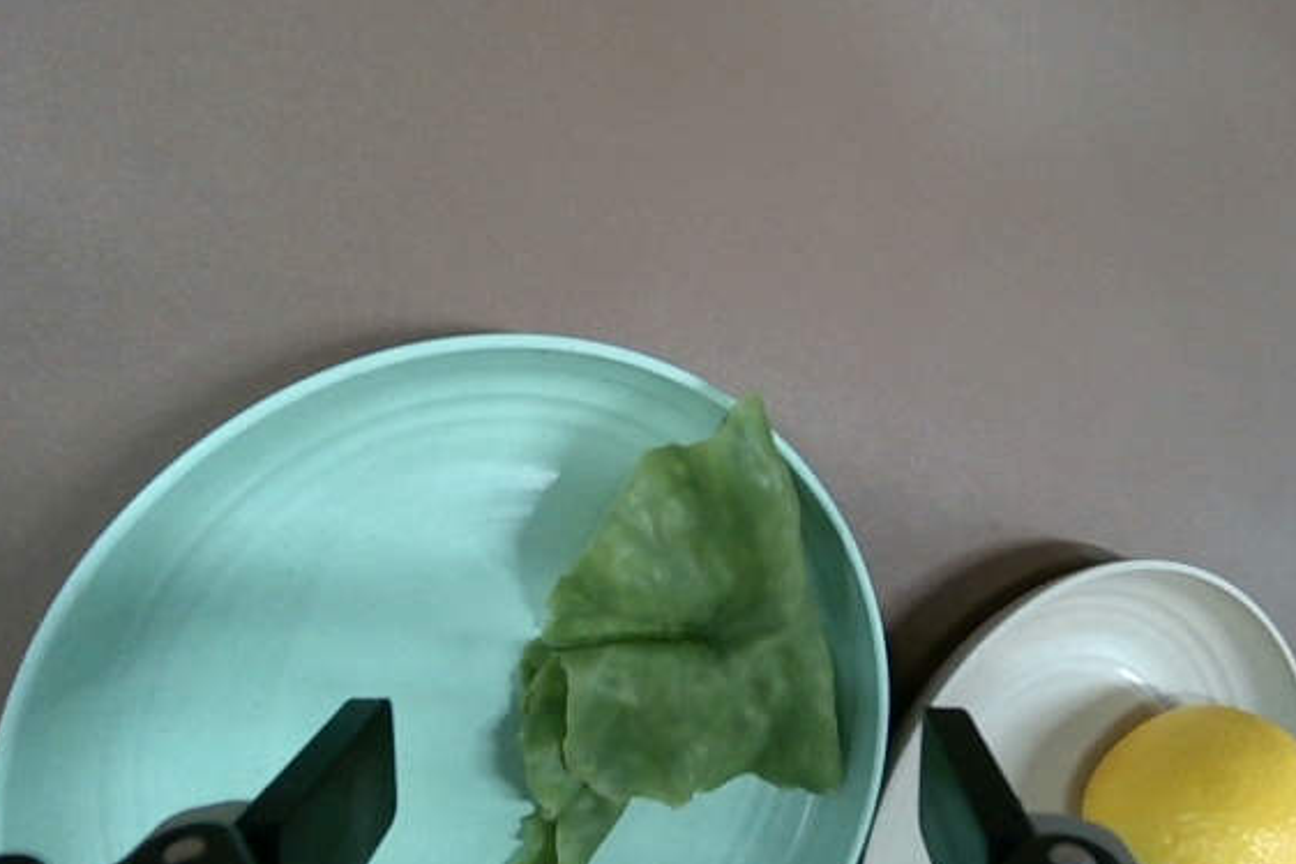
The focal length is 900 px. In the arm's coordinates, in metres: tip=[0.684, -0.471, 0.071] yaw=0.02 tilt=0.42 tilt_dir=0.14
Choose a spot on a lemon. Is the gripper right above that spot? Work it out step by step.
Lemon: pixel (1207, 791)
Spot straight below the gripper: (581, 665)
Gap right in the picture ≈ 0.171 m
Gap up in the picture ≈ -0.052 m
Picture right, in the arm's axes = (cos(yaw), sin(yaw)) = (cos(0.02), sin(0.02)) = (1.000, 0.020)
Picture up, in the arm's axes = (-sin(yaw), cos(yaw)) = (-0.020, 1.000)
Move = gap right · picture right + gap up · picture up = 0.171 · (1.000, 0.020) + (-0.052) · (-0.020, 1.000) = (0.172, -0.049) m
Goal = tip + move = (0.684, -0.471) + (0.172, -0.049) = (0.856, -0.520) m
Length of the move = √(0.172² + (-0.049)²) = 0.179 m
Lined up (within 0.02 m)? 0.179 ≥ 0.02, so no
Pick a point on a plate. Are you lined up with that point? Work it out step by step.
Plate: pixel (372, 533)
Spot straight below the gripper: (581, 665)
Gap right in the picture ≈ -0.045 m
Gap up in the picture ≈ 0.035 m
Picture right, in the arm's axes = (cos(yaw), sin(yaw)) = (cos(0.02), sin(0.02)) = (1.000, 0.020)
Picture up, in the arm's axes = (-sin(yaw), cos(yaw)) = (-0.020, 1.000)
Move = gap right · picture right + gap up · picture up = -0.045 · (1.000, 0.020) + 0.035 · (-0.020, 1.000) = (-0.046, 0.034) m
Goal = tip + move = (0.684, -0.471) + (-0.046, 0.034) = (0.638, -0.437) m
Length of the move = √((-0.046)² + 0.034²) = 0.057 m
Lined up (within 0.02 m)? 0.057 ≥ 0.02, so no
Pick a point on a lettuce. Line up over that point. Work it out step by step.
Lettuce: pixel (674, 678)
Spot straight below the gripper: (581, 665)
Gap right in the picture ≈ 0.022 m
Gap up in the picture ≈ -0.005 m
Picture right, in the arm's axes = (cos(yaw), sin(yaw)) = (cos(0.02), sin(0.02)) = (1.000, 0.020)
Picture up, in the arm's axes = (-sin(yaw), cos(yaw)) = (-0.020, 1.000)
Move = gap right · picture right + gap up · picture up = 0.022 · (1.000, 0.020) + (-0.005) · (-0.020, 1.000) = (0.022, -0.005) m
Goal = tip + move = (0.684, -0.471) + (0.022, -0.005) = (0.706, -0.476) m
Length of the move = √(0.022² + (-0.005)²) = 0.023 m
Already lined up (within 0.02 m)? 0.023 ≥ 0.02, so no
